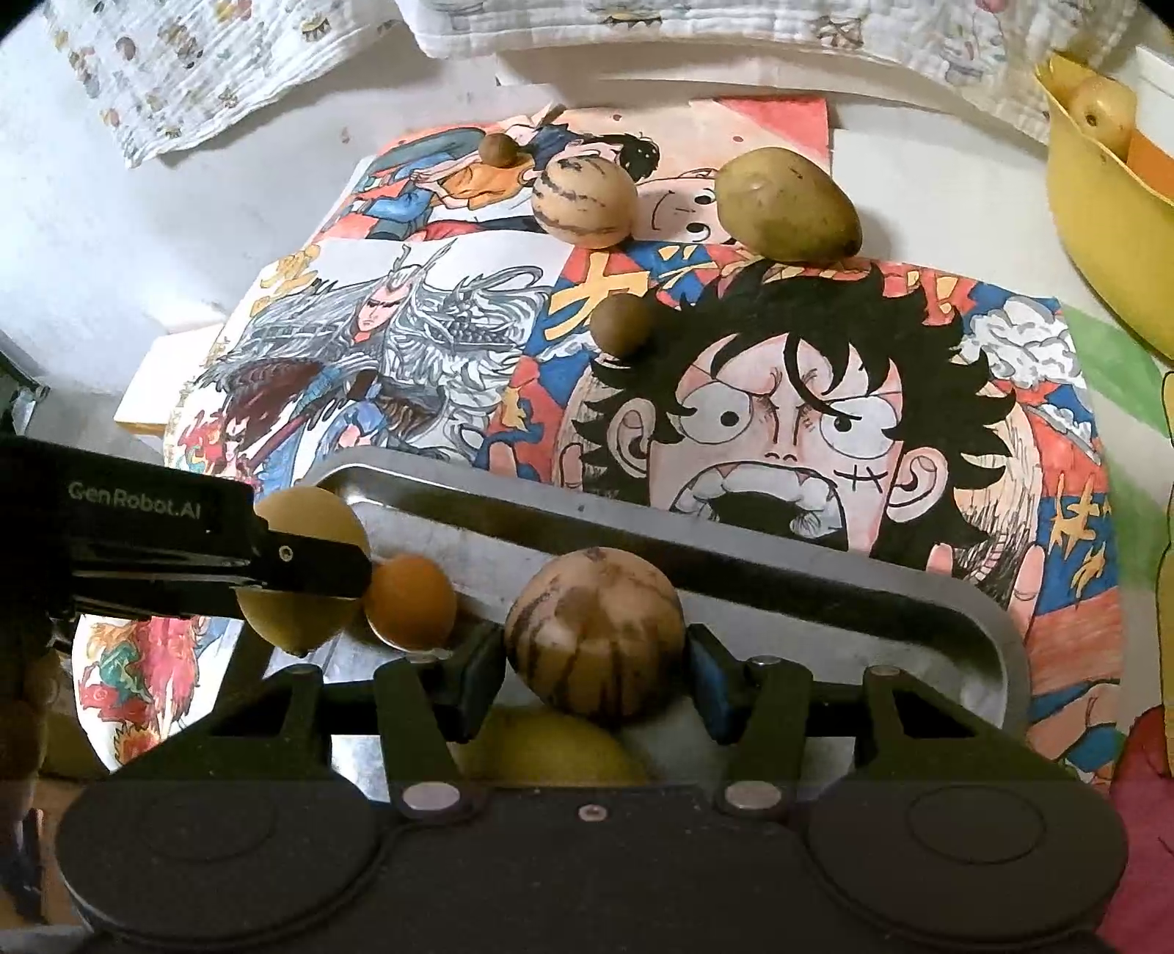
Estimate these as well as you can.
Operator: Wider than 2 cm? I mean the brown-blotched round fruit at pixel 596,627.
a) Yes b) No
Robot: a)
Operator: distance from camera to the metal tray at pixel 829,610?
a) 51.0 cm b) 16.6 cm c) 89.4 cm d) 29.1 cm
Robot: b)
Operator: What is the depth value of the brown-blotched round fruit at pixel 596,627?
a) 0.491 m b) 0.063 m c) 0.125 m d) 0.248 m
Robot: c)
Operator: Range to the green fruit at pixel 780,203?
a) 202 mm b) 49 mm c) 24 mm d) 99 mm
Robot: a)
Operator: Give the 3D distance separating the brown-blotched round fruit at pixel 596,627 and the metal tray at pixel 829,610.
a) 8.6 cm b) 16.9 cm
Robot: a)
